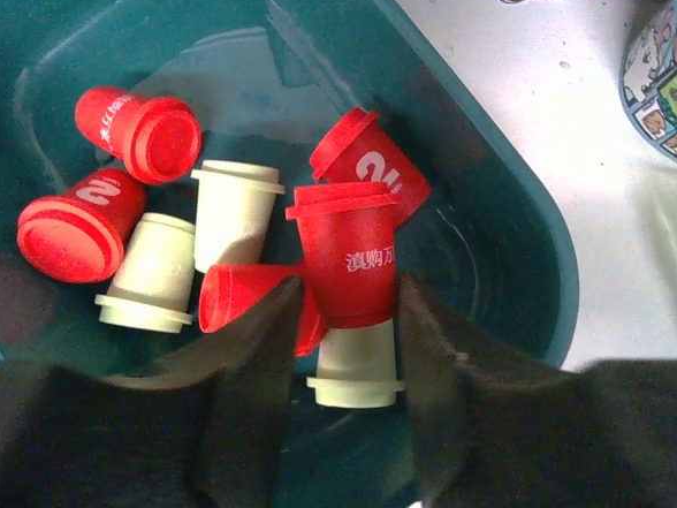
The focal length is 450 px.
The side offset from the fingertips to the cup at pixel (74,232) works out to 3.6 inches to the left.
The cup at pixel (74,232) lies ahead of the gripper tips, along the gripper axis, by 0.8 inches.
